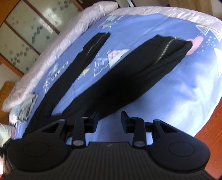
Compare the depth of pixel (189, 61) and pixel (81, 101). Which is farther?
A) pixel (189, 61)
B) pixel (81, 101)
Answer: B
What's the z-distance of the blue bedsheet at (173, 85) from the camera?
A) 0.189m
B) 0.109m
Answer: A
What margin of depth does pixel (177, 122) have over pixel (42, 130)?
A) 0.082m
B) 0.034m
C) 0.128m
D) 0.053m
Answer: A
